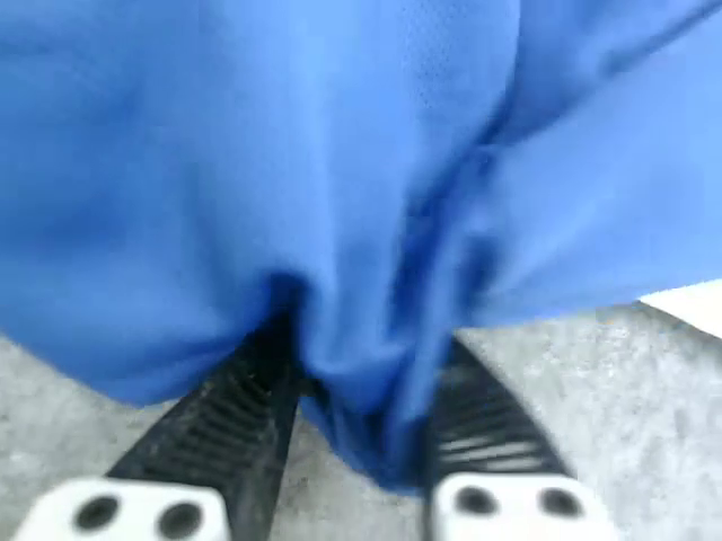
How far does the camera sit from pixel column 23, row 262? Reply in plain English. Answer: Relative to the camera, pixel column 23, row 262 sits at a depth of 10.8 cm.
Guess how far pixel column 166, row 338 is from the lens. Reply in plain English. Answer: The estimated depth of pixel column 166, row 338 from the camera is 11.4 cm.
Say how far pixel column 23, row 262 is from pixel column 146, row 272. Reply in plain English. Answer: Between pixel column 23, row 262 and pixel column 146, row 272, the distance is 2.5 cm.
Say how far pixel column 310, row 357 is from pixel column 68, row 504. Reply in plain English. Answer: The segment joining pixel column 310, row 357 and pixel column 68, row 504 has a length of 5.1 cm.
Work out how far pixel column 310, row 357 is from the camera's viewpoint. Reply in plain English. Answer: In this image, the depth of pixel column 310, row 357 is roughly 11.1 cm.
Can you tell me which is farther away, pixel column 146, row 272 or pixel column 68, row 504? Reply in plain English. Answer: Comparing how far pixel column 146, row 272 and pixel column 68, row 504 are from the camera, the farther is pixel column 146, row 272.
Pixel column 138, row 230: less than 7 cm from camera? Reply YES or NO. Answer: NO
